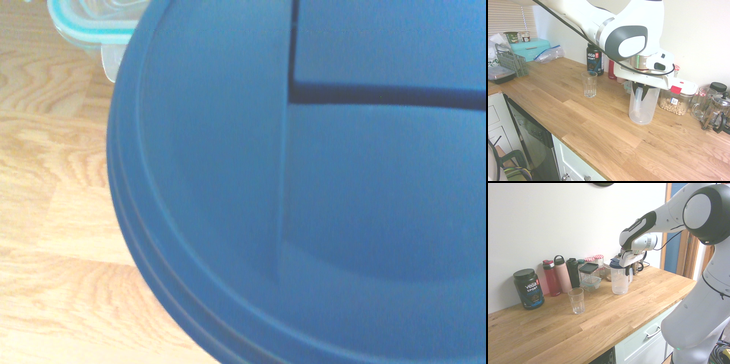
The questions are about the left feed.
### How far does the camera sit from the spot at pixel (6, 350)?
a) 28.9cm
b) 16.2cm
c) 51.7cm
a

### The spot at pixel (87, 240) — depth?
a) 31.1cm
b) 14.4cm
a

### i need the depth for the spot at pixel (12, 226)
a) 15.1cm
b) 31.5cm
b

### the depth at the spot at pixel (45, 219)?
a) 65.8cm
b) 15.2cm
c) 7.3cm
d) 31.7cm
d

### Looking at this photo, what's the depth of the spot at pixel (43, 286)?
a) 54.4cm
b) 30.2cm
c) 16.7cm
b

